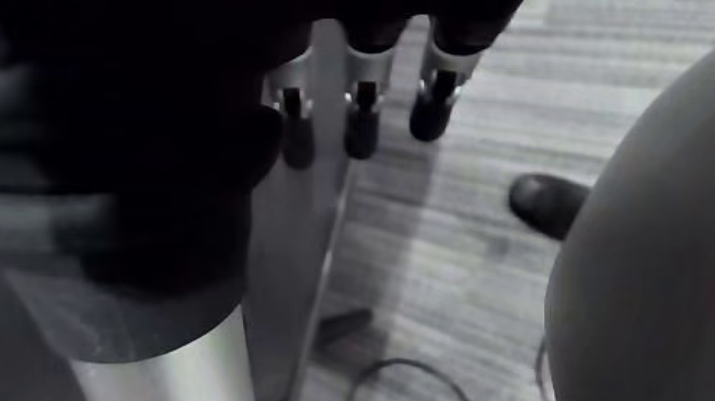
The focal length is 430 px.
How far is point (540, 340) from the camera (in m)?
0.543
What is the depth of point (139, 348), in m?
0.072
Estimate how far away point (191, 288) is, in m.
0.071
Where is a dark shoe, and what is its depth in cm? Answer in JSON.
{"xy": [546, 203], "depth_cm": 53.3}
